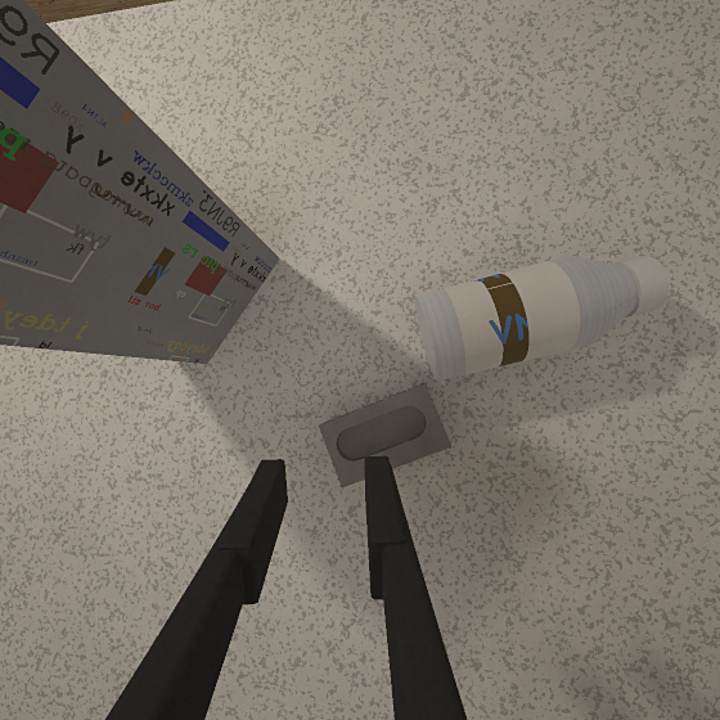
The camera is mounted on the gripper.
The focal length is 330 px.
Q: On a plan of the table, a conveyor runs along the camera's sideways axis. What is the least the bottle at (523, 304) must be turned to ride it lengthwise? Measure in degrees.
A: 13 degrees
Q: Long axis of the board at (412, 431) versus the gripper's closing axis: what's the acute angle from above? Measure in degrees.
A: 20 degrees
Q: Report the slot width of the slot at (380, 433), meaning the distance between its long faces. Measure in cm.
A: 2.0 centimeters
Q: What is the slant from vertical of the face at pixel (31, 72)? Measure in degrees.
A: 0 degrees
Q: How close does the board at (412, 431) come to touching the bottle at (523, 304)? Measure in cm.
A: 0.6 centimeters
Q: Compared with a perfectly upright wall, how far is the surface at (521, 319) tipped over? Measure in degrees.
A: 79 degrees
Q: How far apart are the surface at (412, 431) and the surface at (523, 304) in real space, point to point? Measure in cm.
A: 9.7 centimeters
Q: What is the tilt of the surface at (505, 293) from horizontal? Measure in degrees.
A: 23 degrees
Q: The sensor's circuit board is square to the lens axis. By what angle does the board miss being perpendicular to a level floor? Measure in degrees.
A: 82 degrees
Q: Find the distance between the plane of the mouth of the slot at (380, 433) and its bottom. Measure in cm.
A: 0.8 centimeters
